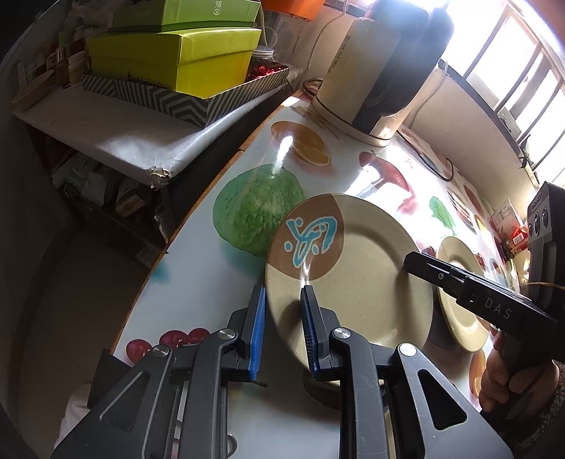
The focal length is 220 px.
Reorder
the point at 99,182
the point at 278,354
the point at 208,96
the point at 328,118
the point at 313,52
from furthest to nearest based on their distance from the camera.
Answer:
the point at 313,52 > the point at 99,182 > the point at 328,118 > the point at 208,96 > the point at 278,354

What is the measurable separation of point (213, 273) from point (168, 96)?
0.198 m

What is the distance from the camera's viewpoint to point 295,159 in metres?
0.209

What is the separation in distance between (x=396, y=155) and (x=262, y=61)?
0.269m

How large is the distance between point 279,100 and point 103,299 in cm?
80.8

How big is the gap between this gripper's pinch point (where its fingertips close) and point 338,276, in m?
0.045

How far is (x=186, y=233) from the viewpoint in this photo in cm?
14.1

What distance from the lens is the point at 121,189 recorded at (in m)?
0.376

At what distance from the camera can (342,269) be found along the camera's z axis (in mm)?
151

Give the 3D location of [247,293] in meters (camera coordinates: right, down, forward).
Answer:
(-0.021, 0.036, 0.135)

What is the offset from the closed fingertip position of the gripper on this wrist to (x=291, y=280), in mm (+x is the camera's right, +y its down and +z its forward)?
(6, -8, 0)

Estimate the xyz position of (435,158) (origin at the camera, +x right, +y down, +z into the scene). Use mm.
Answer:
(368, -188, 396)

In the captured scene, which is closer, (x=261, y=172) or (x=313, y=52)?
(x=261, y=172)

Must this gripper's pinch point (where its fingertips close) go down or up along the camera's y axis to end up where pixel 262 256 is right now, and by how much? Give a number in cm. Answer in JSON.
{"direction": "up", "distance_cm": 2.1}

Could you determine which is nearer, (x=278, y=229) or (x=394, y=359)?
(x=394, y=359)

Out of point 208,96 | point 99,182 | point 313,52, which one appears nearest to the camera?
point 208,96

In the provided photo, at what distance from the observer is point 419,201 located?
254mm

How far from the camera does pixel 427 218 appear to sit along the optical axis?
24.2cm

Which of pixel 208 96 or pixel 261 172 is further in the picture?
pixel 208 96

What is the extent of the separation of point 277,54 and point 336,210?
0.419 metres

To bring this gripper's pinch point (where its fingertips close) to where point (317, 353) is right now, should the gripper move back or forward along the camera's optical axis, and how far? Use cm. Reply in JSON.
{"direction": "back", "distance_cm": 5.9}

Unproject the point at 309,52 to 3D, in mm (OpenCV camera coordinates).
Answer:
(71, -452, 386)

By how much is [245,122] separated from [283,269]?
0.224m

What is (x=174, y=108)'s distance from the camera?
0.622 feet

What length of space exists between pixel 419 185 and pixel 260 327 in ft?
1.034

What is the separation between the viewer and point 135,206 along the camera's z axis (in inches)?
14.80

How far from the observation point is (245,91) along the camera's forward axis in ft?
0.733
